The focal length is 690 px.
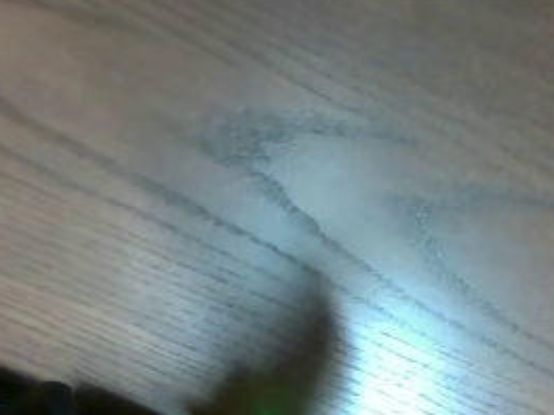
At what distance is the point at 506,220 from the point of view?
12.59 inches

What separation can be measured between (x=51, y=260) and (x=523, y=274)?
24.1cm

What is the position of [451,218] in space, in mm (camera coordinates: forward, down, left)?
(326, 5, -85)

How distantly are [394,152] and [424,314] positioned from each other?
8.5cm

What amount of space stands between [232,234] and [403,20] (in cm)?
13.5

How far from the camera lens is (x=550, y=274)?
0.322 metres

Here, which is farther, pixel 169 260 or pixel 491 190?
pixel 169 260

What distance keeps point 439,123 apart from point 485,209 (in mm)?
48

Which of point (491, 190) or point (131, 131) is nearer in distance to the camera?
point (491, 190)

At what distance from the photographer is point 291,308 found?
356 millimetres

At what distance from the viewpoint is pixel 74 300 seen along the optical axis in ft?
1.253

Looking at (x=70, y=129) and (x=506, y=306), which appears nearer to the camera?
(x=506, y=306)

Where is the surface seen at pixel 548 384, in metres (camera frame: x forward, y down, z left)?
(0.336, 0.092, -0.139)

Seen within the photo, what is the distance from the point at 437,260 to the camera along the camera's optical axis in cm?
33.3

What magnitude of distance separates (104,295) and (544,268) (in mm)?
226

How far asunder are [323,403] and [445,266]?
10.0 centimetres

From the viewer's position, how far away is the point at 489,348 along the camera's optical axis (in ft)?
1.109

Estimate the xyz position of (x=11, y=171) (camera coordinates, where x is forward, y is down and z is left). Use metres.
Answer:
(0.371, -0.018, 0.130)

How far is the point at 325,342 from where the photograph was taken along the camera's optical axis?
35.7 centimetres

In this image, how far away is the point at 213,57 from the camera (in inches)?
13.10

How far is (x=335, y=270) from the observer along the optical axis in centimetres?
34.6
